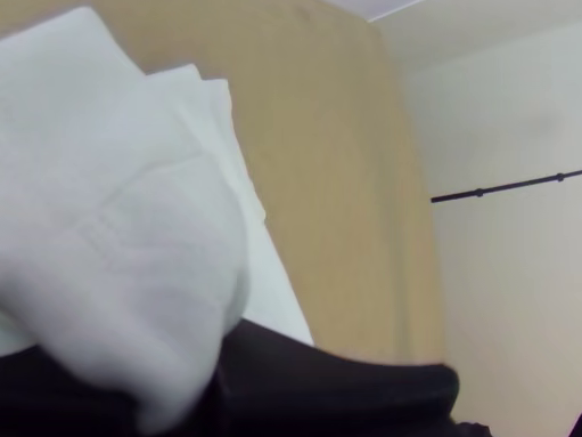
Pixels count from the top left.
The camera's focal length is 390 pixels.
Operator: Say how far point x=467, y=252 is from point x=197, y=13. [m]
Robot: 1.908 meters.
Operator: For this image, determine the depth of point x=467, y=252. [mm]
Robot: 1880 millimeters.
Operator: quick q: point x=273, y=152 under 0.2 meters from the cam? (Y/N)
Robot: N.
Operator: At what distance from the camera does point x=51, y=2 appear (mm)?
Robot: 183 millimeters.
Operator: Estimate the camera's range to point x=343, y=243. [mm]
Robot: 414 millimeters.
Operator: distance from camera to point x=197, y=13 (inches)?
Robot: 11.3 inches.
